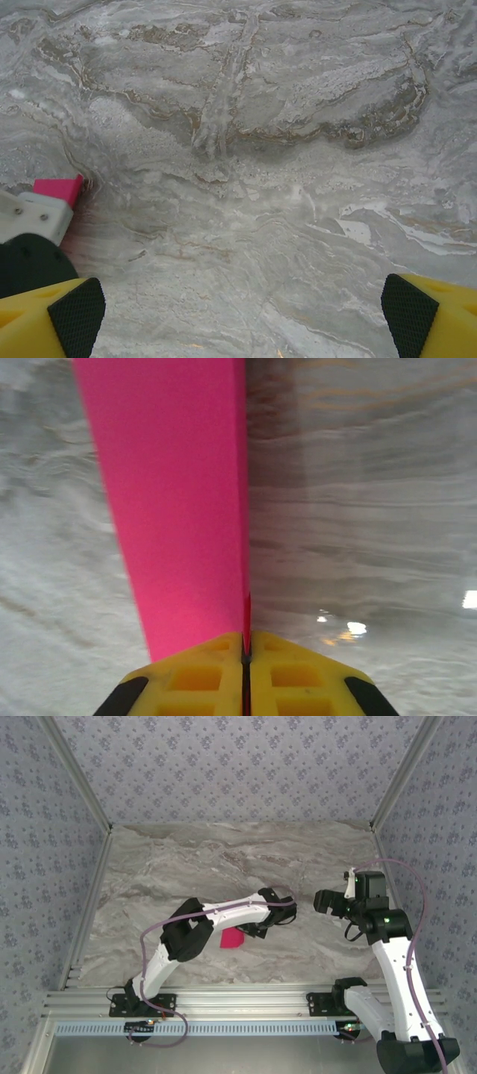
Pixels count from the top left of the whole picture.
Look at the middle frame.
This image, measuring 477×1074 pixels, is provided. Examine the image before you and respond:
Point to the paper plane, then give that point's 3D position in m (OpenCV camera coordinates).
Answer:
(178, 506), at (-0.025, -0.012, 0.114)

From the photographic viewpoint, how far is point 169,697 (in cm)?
5.6

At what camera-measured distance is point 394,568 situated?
8.9 centimetres

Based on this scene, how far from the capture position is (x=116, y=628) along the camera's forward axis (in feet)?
0.52

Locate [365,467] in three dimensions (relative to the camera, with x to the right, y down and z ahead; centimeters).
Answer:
(3.6, -2.0, 8.4)

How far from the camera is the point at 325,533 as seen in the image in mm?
95

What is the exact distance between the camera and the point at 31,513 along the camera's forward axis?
0.16 m

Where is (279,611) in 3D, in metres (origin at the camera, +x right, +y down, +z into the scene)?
(0.014, 0.028, 0.111)

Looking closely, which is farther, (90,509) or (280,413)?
(90,509)

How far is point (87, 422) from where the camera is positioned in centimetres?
12.4

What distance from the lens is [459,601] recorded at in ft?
0.28

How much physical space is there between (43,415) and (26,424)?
0.59 inches

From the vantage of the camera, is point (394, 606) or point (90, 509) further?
point (90, 509)

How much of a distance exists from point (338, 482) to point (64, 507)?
133mm

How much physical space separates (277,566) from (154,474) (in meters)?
0.06

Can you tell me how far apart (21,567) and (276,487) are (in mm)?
176

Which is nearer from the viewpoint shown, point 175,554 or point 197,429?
point 197,429

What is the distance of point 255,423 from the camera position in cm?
9.4

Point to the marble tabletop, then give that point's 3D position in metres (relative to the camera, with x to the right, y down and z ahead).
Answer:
(373, 506), at (0.039, -0.009, 0.087)
